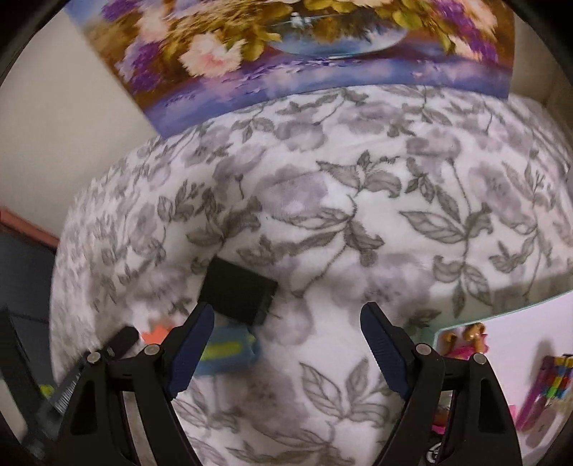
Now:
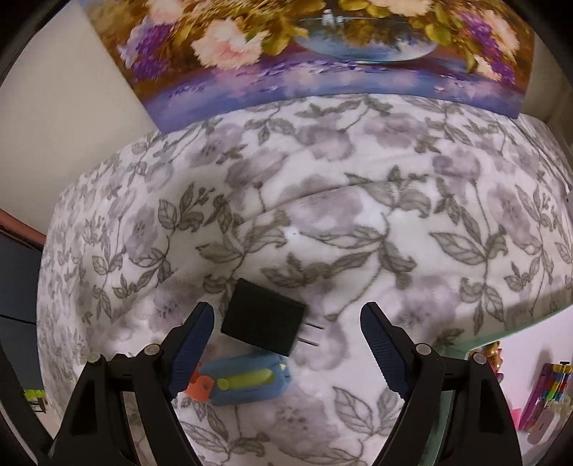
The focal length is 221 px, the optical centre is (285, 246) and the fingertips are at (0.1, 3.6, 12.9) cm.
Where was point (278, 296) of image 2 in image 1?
[250, 273]
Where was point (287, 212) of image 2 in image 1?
[258, 198]
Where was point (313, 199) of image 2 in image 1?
[282, 186]
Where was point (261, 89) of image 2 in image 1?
[246, 92]
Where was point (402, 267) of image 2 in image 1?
[368, 245]
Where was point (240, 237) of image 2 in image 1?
[219, 222]
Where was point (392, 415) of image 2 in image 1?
[363, 399]
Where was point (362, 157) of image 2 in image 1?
[334, 145]
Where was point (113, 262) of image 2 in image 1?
[119, 253]
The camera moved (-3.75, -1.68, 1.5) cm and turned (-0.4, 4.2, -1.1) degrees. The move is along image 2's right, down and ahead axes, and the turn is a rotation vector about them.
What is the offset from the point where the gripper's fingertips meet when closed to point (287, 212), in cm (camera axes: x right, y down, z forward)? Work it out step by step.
In image 1: (258, 198)
Lens distortion: small
With the camera's turn undone = (258, 198) rotated by (0.4, -4.2, 1.1) degrees = (242, 195)
Shift in x = 242 - 287 = -45 px
Pixels from centre = 242 - 285 = -43 px
Depth = (focal length * move right - pixels from centre * move ahead) / shift = (221 * (-3.75) - (-43) * 1.5) / (-45) = (-828.75 - (-64.5)) / (-45) = -764.25 / (-45) = 17.0 cm
Right of the camera = (x - centre x) * depth / focal length = (287 - 285) * 17.0 / 221 = 0.2 cm
Down from the camera = (y - centre y) * depth / focal length = (212 - 246) * 17.0 / 221 = -2.6 cm
From the fingertips = (right, down, depth) - fingertips = (0.2, -2.6, 17.0) - (0.1, 3.6, 12.9) = (0.1, -6.2, 4.1) cm
Between the fingers? no
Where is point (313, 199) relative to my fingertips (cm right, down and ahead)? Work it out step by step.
In image 1: (282, 186)
Lens distortion: small
With the camera's turn undone = (282, 186) rotated by (0.4, -4.2, 1.1) degrees = (267, 184)
Shift in x = 267 - 313 = -46 px
Pixels from centre = 267 - 285 = -18 px
Depth = (focal length * move right - pixels from centre * move ahead) / shift = (221 * (-3.75) - (-18) * 1.5) / (-46) = (-828.75 - (-27)) / (-46) = -801.75 / (-46) = 17.4 cm
Right of the camera = (x - centre x) * depth / focal length = (313 - 285) * 17.4 / 221 = 2.2 cm
Down from the camera = (y - centre y) * depth / focal length = (199 - 246) * 17.4 / 221 = -3.7 cm
From the fingertips = (right, down, depth) - fingertips = (2.2, -3.7, 17.4) - (0.1, 3.6, 12.9) = (2.1, -7.3, 4.5) cm
Between the fingers? no
